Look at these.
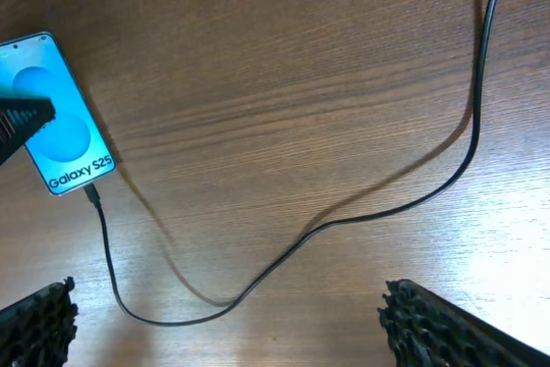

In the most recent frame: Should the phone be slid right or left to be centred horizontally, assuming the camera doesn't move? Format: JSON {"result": "right"}
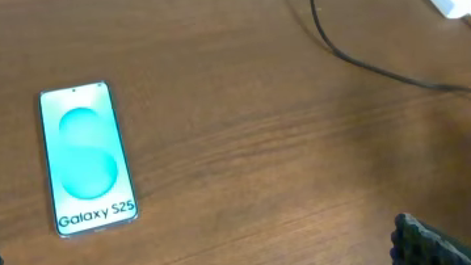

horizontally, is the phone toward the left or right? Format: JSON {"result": "left"}
